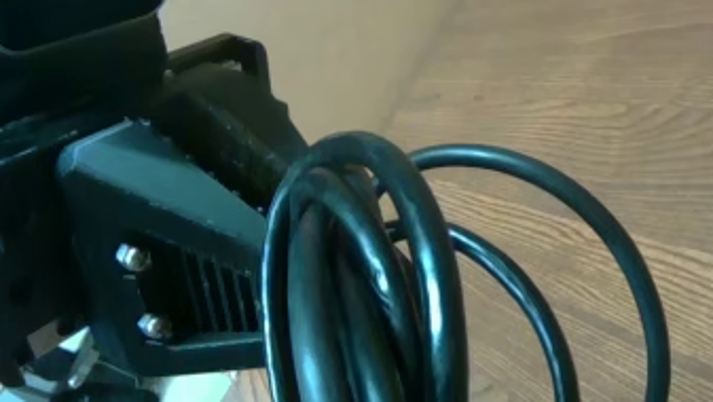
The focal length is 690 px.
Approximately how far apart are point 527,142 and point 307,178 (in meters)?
0.663

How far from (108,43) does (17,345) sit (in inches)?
2.99

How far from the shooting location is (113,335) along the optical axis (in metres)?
0.179

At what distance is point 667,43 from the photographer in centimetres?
62.7

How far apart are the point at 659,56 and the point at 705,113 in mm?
108

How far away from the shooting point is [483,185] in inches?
29.56

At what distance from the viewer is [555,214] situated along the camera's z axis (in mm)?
625

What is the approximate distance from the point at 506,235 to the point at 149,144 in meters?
0.546

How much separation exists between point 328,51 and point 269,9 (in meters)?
0.099

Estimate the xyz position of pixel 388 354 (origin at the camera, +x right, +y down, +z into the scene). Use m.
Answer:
(0.004, 0.017, 0.074)

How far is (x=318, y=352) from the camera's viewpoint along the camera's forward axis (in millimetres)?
73

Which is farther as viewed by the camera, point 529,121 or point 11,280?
point 529,121

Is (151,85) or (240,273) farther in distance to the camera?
(151,85)

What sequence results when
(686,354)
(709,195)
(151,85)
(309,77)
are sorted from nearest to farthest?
(151,85), (686,354), (709,195), (309,77)

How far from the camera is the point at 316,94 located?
1017 mm

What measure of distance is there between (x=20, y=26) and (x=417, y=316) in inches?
4.19

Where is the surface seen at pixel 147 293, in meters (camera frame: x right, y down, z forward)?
(-0.048, 0.022, 0.167)

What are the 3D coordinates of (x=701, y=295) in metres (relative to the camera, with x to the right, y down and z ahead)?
(0.240, 0.065, 0.451)

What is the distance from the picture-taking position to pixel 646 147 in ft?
1.887

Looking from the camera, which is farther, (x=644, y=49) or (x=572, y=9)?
(x=572, y=9)

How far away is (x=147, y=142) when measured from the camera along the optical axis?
157 millimetres

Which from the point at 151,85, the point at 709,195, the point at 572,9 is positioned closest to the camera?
the point at 151,85

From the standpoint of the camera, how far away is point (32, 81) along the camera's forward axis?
0.167 meters
